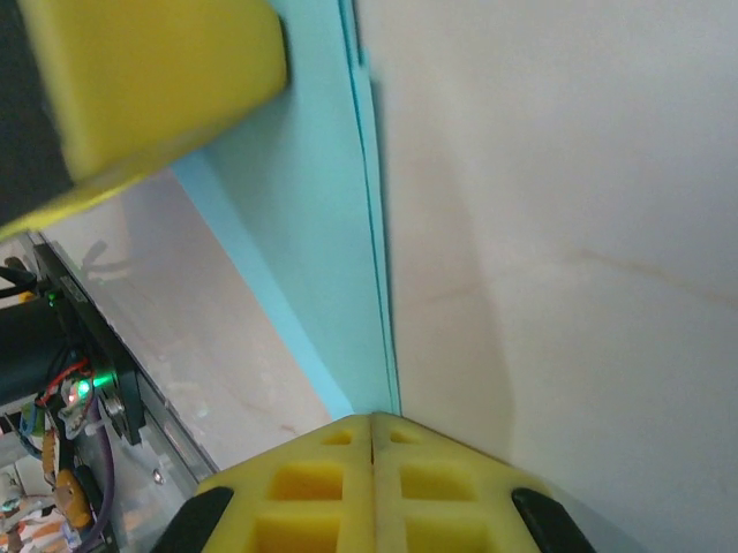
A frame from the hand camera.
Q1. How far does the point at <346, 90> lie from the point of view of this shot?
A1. Roughly 73 mm.

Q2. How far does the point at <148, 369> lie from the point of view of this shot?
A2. Roughly 232 mm.

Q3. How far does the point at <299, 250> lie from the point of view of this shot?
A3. Roughly 98 mm.

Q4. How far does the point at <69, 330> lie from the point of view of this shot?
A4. Roughly 301 mm.

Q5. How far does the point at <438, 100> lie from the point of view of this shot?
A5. Roughly 62 mm.

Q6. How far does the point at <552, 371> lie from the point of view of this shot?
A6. Roughly 61 mm.

